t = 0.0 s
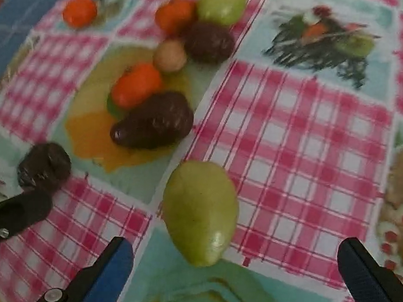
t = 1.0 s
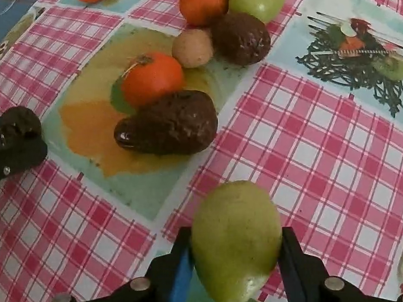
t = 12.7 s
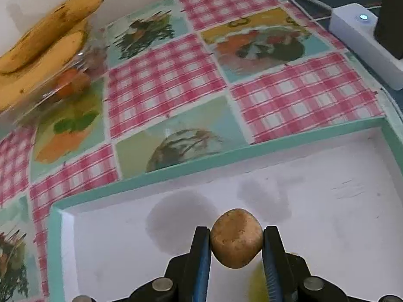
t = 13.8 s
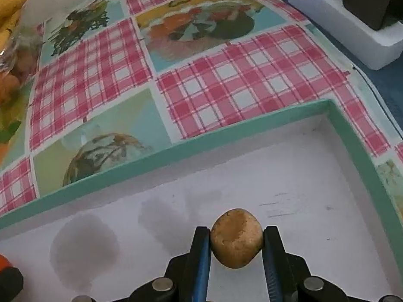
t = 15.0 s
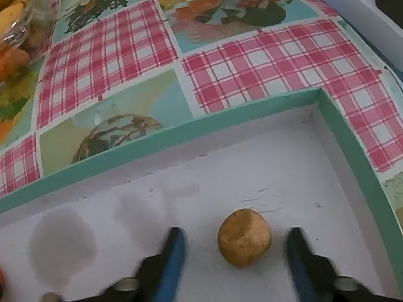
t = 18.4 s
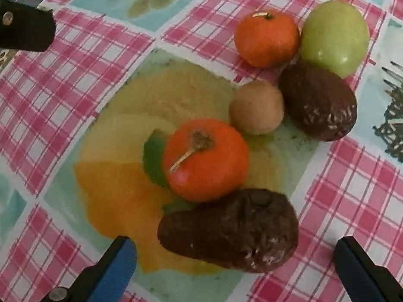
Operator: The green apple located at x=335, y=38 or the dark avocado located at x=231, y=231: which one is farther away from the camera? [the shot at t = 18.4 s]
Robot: The green apple.
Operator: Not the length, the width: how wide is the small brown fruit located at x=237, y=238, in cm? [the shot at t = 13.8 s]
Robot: About 2.5 cm.
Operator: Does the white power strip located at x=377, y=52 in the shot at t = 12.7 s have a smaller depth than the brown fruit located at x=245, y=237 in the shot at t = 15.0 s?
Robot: No.
